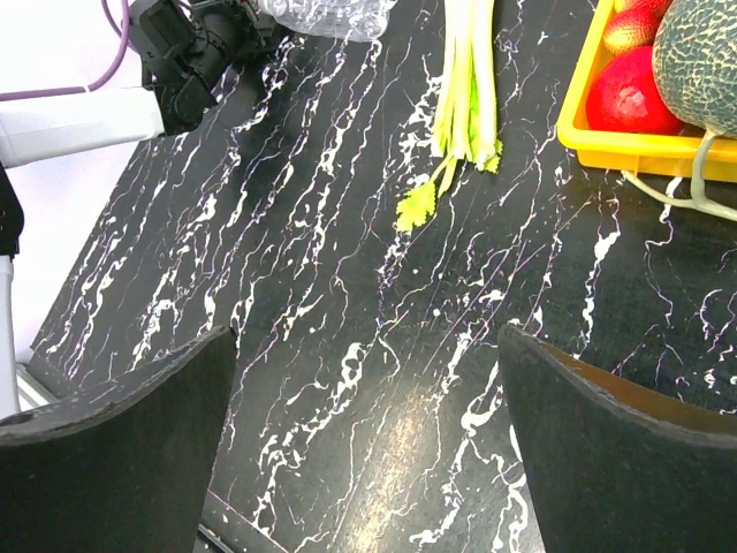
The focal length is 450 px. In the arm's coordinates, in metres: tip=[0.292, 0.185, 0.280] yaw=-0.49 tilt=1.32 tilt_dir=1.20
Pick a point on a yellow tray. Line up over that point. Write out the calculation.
Yellow tray: pixel (653, 154)
Where the gripper would land: (512, 424)
Gap right in the image ≈ 0.138 m
Gap up in the image ≈ 0.178 m
Image right, in the arm's axes = (cos(yaw), sin(yaw)) = (cos(-0.49), sin(-0.49)) = (0.882, -0.471)
Image up, in the arm's axes = (-sin(yaw), cos(yaw)) = (0.471, 0.882)
Move = gap right × image right + gap up × image up = 0.138 × (0.882, -0.471) + 0.178 × (0.471, 0.882) = (0.206, 0.092) m
Target = tip + move = (0.292, 0.185) + (0.206, 0.092) = (0.498, 0.277) m
Length of the move = √(0.206² + 0.092²) = 0.226 m
Lined up to begin with (within 0.02 m)? 0.226 ≥ 0.02, so no
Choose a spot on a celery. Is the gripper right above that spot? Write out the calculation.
Celery: pixel (464, 126)
Where the gripper would land: (512, 424)
Gap right in the image ≈ -0.003 m
Gap up in the image ≈ 0.285 m
Image right, in the arm's axes = (cos(yaw), sin(yaw)) = (cos(-0.49), sin(-0.49)) = (0.882, -0.471)
Image up, in the arm's axes = (-sin(yaw), cos(yaw)) = (0.471, 0.882)
Move = gap right × image right + gap up × image up = -0.003 × (0.882, -0.471) + 0.285 × (0.471, 0.882) = (0.132, 0.253) m
Target = tip + move = (0.292, 0.185) + (0.132, 0.253) = (0.424, 0.438) m
Length of the move = √(0.132² + 0.253²) = 0.285 m
Lined up (within 0.02 m)? 0.285 ≥ 0.02, so no
